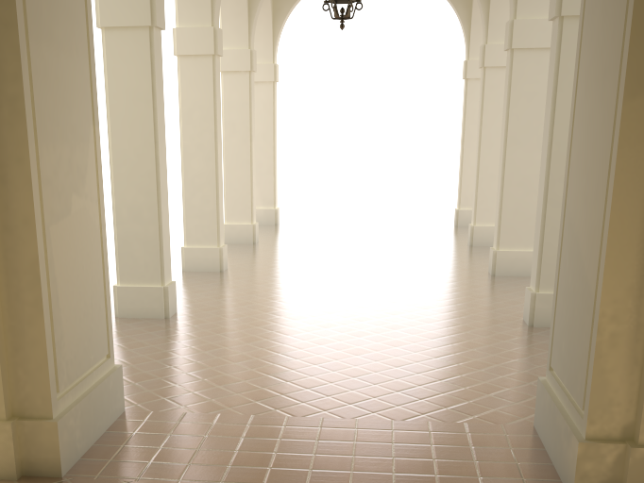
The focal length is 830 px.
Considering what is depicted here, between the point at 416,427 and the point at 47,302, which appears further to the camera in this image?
the point at 416,427

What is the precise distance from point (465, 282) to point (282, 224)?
31.3 feet

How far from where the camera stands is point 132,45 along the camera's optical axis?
10.4m

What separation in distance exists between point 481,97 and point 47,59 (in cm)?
1315

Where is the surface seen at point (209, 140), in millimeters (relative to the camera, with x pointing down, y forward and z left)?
(-1682, 14354, 1911)

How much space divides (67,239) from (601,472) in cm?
401

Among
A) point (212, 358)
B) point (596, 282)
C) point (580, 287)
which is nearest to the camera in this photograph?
point (596, 282)

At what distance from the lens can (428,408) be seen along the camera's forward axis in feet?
23.7

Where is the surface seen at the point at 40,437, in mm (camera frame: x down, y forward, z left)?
(1353, 5558, 1973)

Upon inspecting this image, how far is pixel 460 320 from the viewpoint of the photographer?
1081cm

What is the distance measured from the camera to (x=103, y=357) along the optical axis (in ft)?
21.9

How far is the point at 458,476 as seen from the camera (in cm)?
572

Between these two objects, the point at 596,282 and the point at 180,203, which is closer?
the point at 596,282

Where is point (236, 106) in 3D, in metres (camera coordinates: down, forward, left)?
(-2.80, 18.09, 1.81)

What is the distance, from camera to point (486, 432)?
21.8 ft

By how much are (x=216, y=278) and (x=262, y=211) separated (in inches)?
330

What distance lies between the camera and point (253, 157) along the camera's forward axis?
18.3 metres

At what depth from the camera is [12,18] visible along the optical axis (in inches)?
207

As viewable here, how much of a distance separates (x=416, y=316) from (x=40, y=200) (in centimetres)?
643

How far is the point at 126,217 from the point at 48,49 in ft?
16.7

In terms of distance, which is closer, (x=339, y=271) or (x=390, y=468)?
(x=390, y=468)

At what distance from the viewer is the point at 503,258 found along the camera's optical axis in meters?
14.2

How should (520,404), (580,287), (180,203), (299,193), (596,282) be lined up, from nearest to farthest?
1. (596,282)
2. (580,287)
3. (520,404)
4. (180,203)
5. (299,193)
